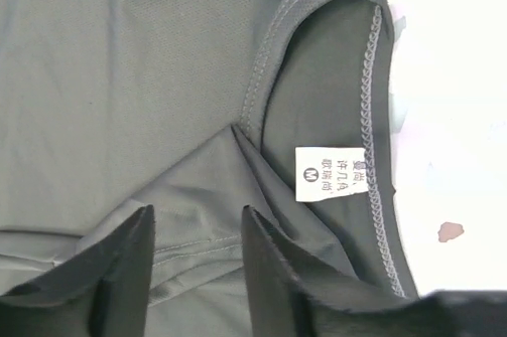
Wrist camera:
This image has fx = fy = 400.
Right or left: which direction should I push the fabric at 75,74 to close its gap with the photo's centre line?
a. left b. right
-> b. right
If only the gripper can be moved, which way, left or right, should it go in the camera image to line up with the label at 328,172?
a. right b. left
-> a. right
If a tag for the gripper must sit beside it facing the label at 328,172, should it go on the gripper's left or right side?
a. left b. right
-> b. right
